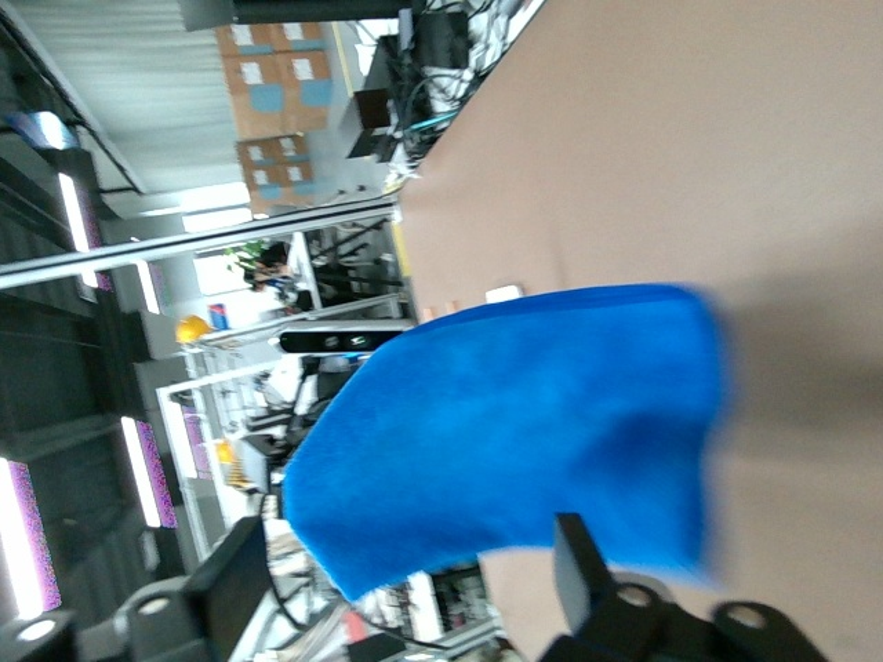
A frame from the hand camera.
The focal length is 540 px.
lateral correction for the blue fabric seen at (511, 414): right
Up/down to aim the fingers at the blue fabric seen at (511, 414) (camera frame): up
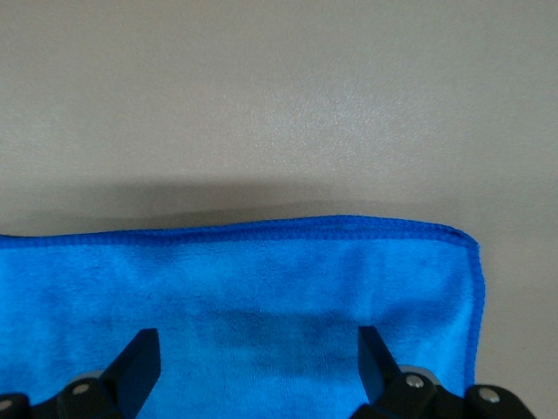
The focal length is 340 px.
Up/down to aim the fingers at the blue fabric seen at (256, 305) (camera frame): up
